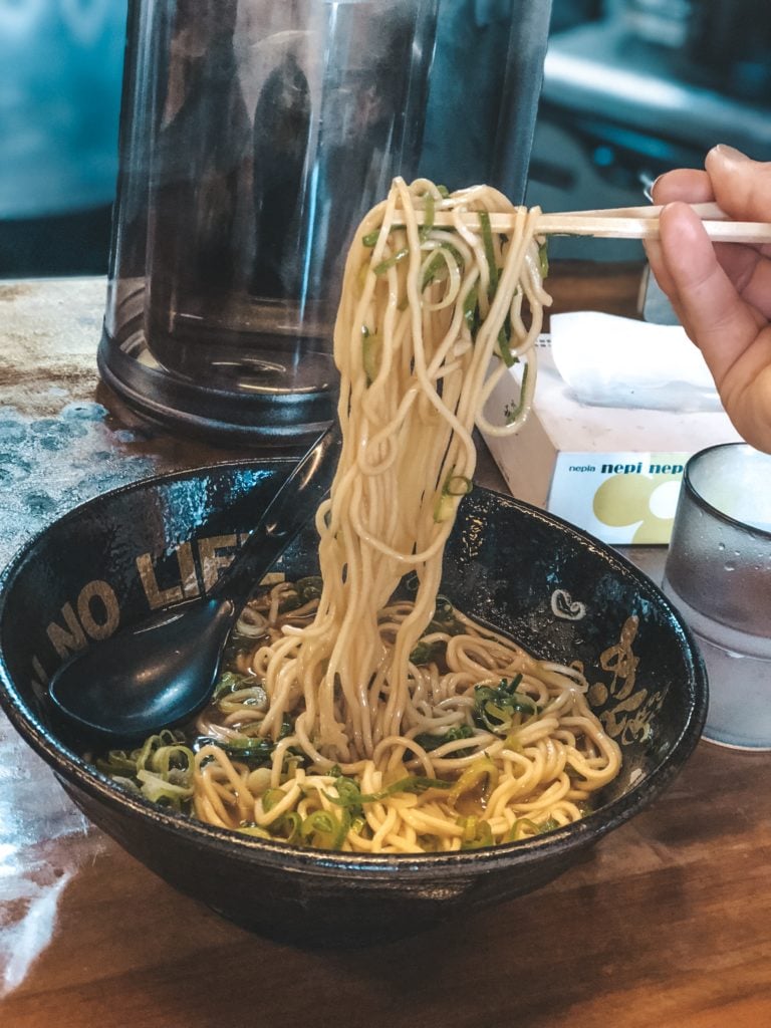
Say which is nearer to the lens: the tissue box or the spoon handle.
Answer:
the spoon handle
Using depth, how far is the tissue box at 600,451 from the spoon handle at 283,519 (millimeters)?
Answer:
about 157 millimeters
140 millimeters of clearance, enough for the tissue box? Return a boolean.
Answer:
true
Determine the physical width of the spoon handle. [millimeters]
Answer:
about 14 millimeters
